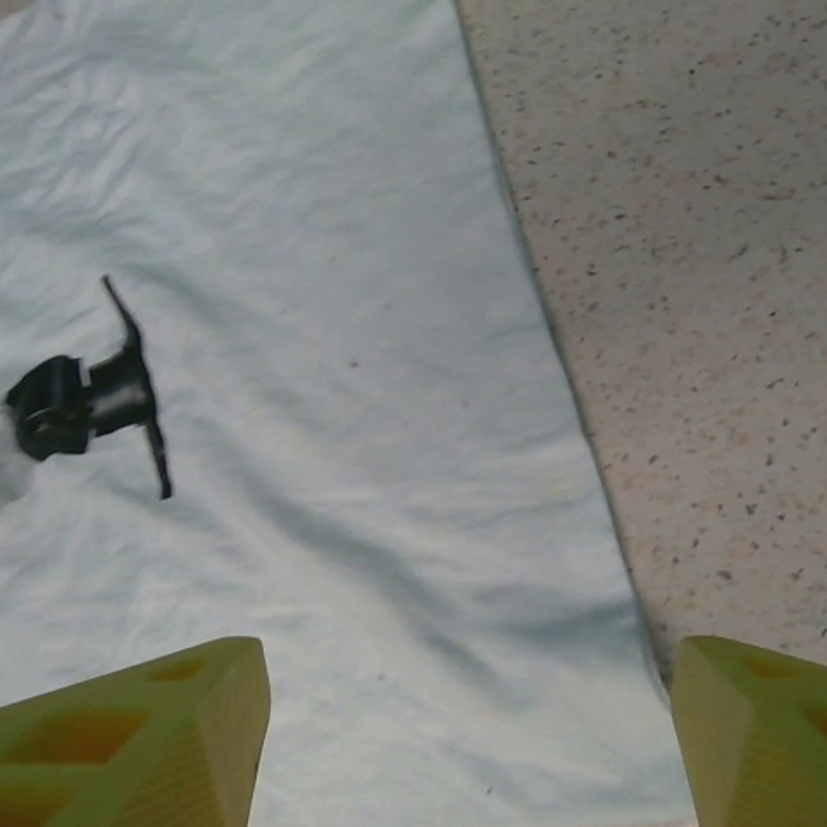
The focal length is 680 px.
Query: Tool tip moves 10 centimeters along its heading. Still short of the white cloth located at (274, 171) afterwards? (Y/N)
Result: Y
Query: What's the left-right separation from the fingertips to the white cloth located at (274, 171)? Answer in a sentence.
Result: It's 8.8 centimeters to the left.
